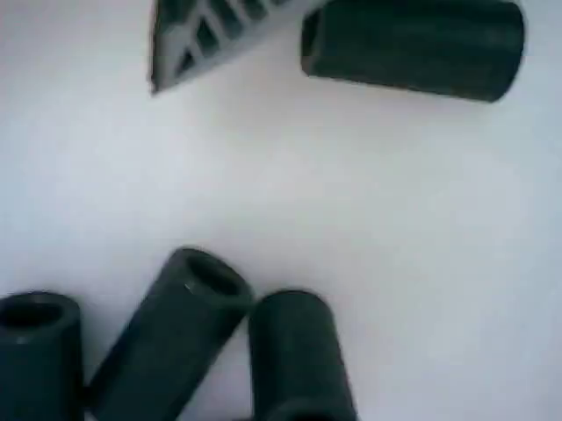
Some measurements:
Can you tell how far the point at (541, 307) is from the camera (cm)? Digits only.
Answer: 12.5
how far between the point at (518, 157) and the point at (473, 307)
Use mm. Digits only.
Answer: 47
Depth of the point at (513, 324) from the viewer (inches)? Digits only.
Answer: 4.9
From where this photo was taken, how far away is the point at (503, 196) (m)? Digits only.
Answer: 0.117
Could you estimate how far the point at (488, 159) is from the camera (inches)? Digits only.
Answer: 4.5
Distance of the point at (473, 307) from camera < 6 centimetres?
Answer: No
